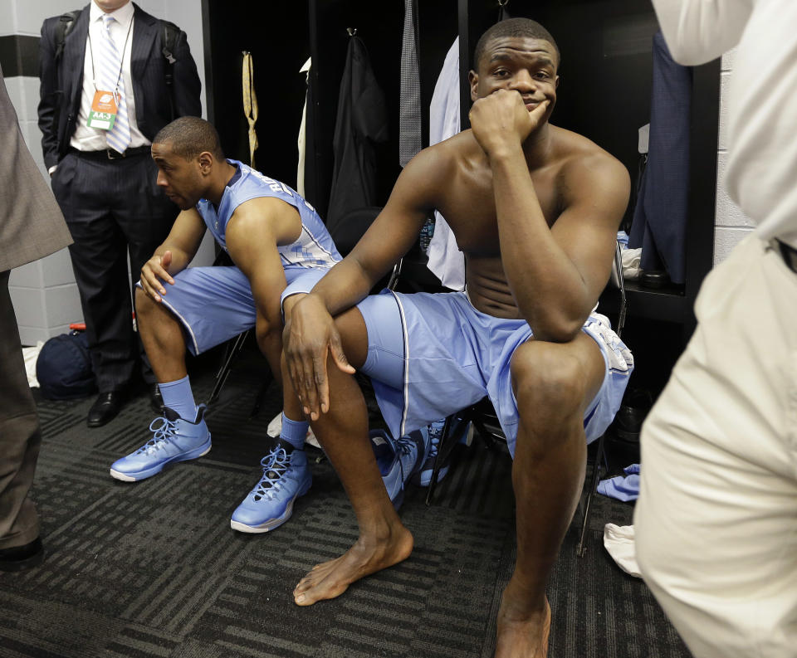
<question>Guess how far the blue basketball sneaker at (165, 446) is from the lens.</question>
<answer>It's 301.8 centimeters away.</answer>
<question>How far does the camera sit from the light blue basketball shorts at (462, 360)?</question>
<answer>The camera is 248.8 centimeters from the light blue basketball shorts at (462, 360).</answer>
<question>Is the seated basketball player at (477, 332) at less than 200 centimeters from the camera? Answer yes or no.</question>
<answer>No</answer>
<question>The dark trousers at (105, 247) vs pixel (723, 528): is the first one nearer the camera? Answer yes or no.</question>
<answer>No</answer>
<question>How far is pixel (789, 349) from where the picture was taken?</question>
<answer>152.6 centimeters or so.</answer>
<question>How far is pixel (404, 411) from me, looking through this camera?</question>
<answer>246.9 centimeters.</answer>
